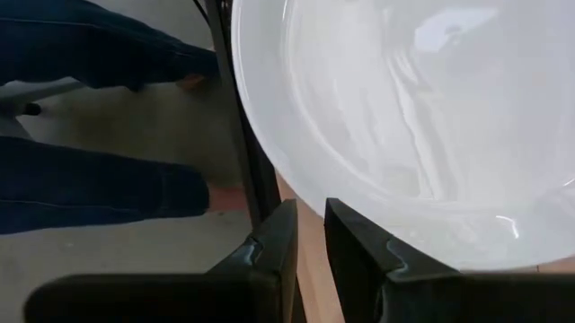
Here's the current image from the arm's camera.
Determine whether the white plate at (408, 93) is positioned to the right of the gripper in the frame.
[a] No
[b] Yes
[b] Yes
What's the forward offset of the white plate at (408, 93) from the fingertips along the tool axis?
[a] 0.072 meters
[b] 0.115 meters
[a] 0.072 meters
